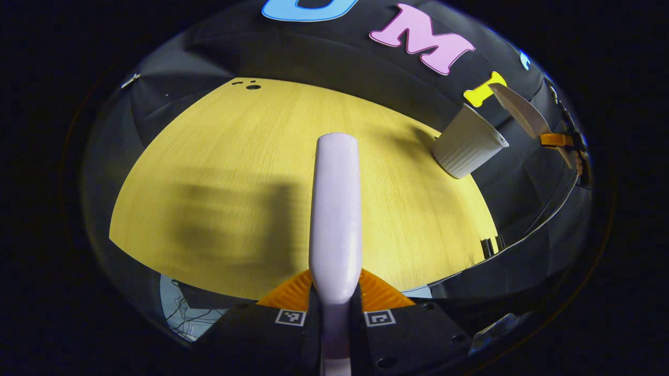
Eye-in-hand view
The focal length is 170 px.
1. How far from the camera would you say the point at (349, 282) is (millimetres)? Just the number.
94
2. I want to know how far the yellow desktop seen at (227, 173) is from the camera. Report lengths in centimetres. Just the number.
26.1
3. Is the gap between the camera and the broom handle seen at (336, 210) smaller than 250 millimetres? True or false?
true
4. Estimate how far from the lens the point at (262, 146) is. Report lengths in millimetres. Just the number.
325
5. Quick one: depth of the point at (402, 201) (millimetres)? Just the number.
363
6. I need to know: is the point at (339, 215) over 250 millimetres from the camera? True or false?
false
